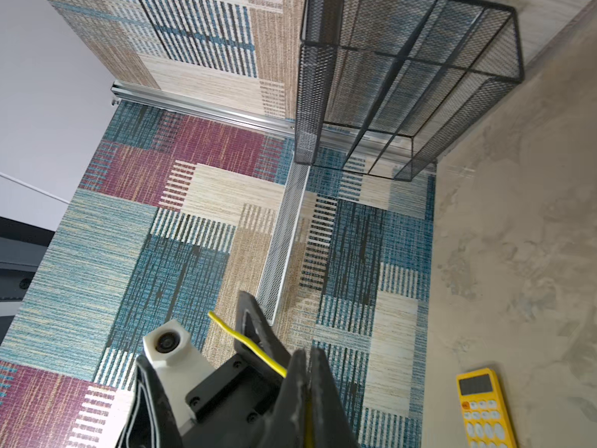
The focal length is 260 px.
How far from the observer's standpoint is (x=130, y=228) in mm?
683

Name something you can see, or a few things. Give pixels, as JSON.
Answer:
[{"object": "yellow cable", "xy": [250, 346]}]

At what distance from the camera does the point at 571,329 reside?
280 millimetres

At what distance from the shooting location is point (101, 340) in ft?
2.017

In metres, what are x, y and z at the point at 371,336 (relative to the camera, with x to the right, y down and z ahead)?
(0.184, 0.263, 0.640)

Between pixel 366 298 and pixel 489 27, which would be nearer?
pixel 489 27

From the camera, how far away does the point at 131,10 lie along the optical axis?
1.707 feet

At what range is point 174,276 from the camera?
65.9 centimetres

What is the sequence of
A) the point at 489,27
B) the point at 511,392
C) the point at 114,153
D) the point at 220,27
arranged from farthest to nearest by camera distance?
the point at 114,153 → the point at 220,27 → the point at 489,27 → the point at 511,392

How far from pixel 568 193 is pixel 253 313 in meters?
0.406

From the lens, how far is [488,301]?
411mm

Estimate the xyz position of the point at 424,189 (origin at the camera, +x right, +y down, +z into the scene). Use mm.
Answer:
(374, -95, 744)

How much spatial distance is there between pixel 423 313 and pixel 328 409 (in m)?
0.691

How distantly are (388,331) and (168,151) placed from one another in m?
0.751

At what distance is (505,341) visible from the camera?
14.30 inches

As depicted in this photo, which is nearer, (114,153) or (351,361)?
(351,361)

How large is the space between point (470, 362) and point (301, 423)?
492 mm

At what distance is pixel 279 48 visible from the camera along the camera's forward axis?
0.531m
